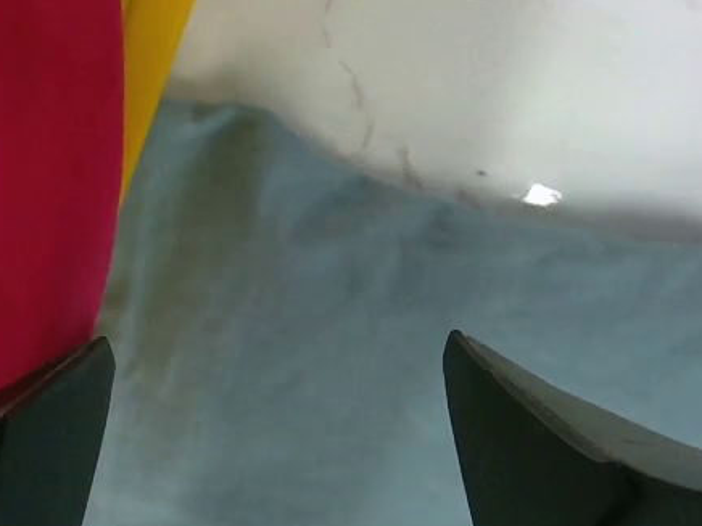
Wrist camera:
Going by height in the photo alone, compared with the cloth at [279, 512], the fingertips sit higher.
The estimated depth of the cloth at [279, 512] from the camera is 27.9 centimeters.
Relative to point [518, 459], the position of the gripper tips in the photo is higher.
